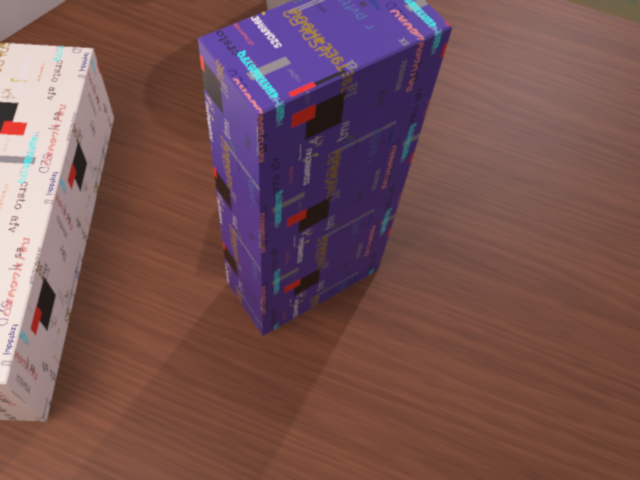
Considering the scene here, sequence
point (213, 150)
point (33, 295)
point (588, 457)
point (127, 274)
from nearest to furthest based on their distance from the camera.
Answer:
point (213, 150), point (33, 295), point (588, 457), point (127, 274)

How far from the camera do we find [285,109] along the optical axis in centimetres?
22.9

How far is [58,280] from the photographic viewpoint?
36.7 cm

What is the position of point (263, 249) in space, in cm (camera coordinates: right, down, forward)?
(-2.5, 0.4, 30.3)

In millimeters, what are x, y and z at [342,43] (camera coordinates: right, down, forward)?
(8, -70, 241)

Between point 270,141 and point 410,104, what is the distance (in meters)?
0.070

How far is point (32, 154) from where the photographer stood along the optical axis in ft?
1.202

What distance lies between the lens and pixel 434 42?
251 mm

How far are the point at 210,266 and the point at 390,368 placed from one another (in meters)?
0.125

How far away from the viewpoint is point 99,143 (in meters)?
0.432

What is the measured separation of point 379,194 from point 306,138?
0.087 m

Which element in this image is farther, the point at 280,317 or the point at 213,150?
the point at 280,317

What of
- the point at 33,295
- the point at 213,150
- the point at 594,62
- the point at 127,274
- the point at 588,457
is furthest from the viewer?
the point at 594,62

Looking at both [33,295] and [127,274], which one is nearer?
[33,295]

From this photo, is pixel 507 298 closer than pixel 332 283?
No

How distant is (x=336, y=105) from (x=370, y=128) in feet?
0.104

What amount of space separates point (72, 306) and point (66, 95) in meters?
0.122

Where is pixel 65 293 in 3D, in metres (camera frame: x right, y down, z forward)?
(-0.144, 0.030, 0.380)

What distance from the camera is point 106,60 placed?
1.609ft

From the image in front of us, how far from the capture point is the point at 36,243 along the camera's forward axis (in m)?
0.339

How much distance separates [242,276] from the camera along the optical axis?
1.187 ft

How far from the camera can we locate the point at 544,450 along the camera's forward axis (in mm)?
369

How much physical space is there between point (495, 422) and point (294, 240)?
16.1cm
